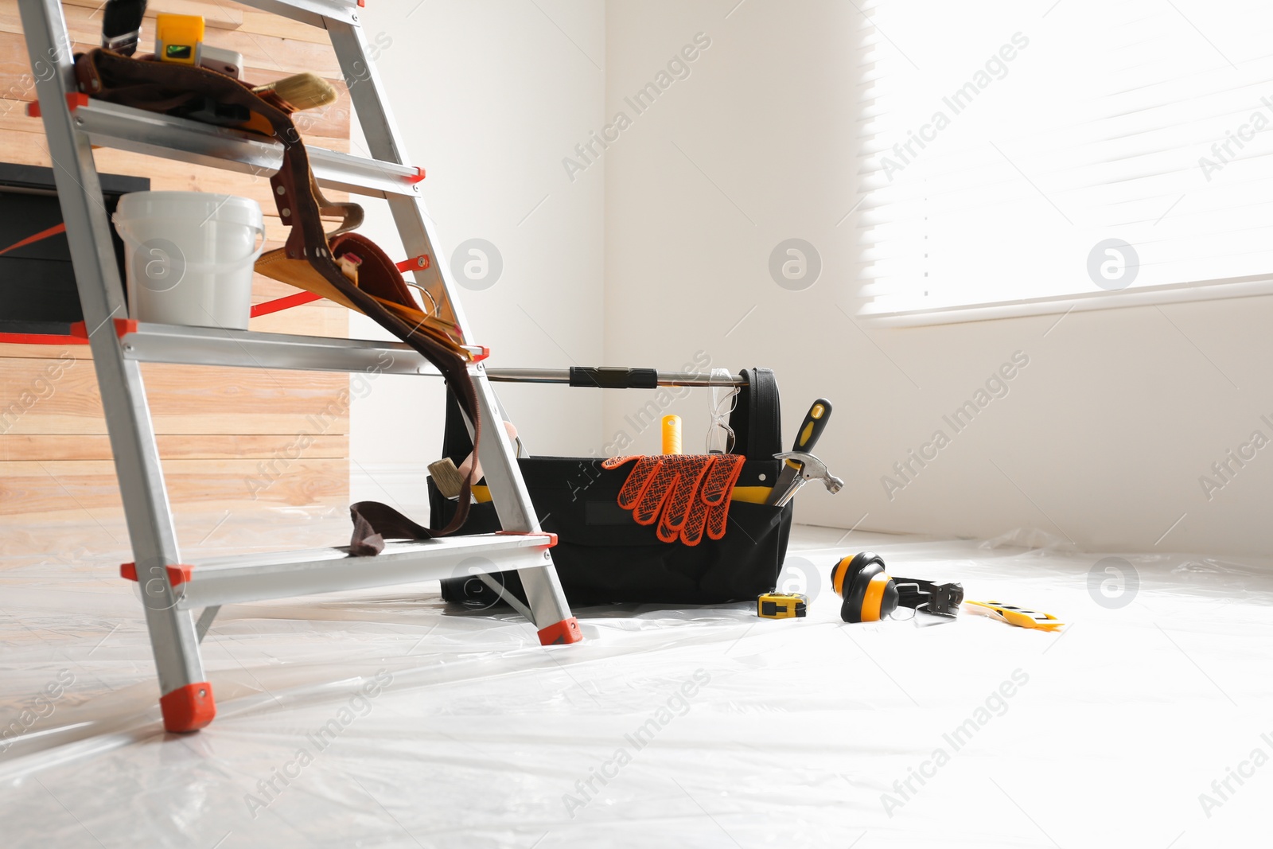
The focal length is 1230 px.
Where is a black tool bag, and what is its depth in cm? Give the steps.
Position in the image: (630, 545)
Edges: (432, 522), (791, 509)
Span in pixels = √((791 − 432)² + (522 − 509)²) = 359 px
Actual span ≈ 49.3 cm
Depth = focal length × actual span / span in pixels = 1230 × 49.3 / 359 = 168.9 cm
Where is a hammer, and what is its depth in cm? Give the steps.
Position in the image: (807, 475)
Edges: (776, 458), (843, 481)
Span in pixels = √((843 − 776)² + (481 − 458)²) = 71 px
Actual span ≈ 9.6 cm
Depth = focal length × actual span / span in pixels = 1230 × 9.6 / 71 = 166.3 cm
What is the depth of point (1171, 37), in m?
2.255
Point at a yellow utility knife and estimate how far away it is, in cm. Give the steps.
Position in the image: (1015, 615)
Edges: (964, 602), (1062, 625)
Span in pixels = √((1062 − 964)² + (625 − 602)²) = 101 px
Actual span ≈ 13.1 cm
Depth = focal length × actual span / span in pixels = 1230 × 13.1 / 101 = 159.5 cm
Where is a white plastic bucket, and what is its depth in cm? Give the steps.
Position in the image: (190, 256)
Edges: (118, 206), (251, 298)
Span in pixels = √((251 − 118)² + (298 − 206)²) = 162 px
Actual span ≈ 16.4 cm
Depth = focal length × actual span / span in pixels = 1230 × 16.4 / 162 = 124.5 cm
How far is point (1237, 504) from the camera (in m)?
2.167
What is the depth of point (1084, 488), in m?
2.376
